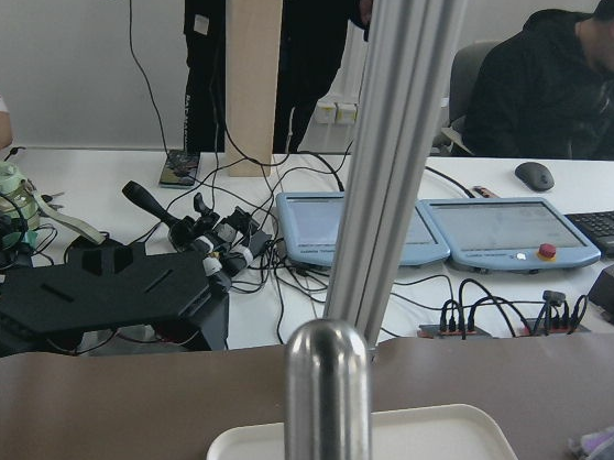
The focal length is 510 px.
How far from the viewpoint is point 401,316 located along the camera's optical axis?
27.48 inches

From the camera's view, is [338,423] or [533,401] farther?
[533,401]

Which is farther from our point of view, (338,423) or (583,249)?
(583,249)

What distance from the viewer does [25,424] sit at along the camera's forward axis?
458 millimetres

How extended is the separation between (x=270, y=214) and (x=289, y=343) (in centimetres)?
75.9

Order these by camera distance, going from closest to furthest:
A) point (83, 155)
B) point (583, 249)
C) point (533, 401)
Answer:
point (533, 401)
point (583, 249)
point (83, 155)

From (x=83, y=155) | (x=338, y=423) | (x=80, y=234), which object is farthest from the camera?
(x=83, y=155)

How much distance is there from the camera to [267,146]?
3.019ft

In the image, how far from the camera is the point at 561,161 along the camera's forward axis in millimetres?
1081

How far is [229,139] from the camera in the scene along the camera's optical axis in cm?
90.7

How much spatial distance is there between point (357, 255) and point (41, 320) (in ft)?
0.980

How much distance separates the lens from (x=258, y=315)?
67.1 centimetres

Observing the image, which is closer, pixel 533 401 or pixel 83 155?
pixel 533 401

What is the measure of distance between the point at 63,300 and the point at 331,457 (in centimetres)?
44.3

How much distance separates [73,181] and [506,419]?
2.489 feet

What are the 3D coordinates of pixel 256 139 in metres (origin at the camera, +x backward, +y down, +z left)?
(-0.912, -0.162, 0.089)

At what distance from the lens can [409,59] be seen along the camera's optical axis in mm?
377

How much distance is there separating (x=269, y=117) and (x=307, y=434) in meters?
0.823

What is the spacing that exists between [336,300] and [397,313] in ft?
0.774

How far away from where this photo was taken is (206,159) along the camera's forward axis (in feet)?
3.170

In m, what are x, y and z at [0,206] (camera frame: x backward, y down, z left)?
(-0.628, -0.030, 0.382)

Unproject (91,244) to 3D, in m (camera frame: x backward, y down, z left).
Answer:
(-0.687, 0.020, 0.292)

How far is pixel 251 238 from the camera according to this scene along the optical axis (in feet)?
2.477
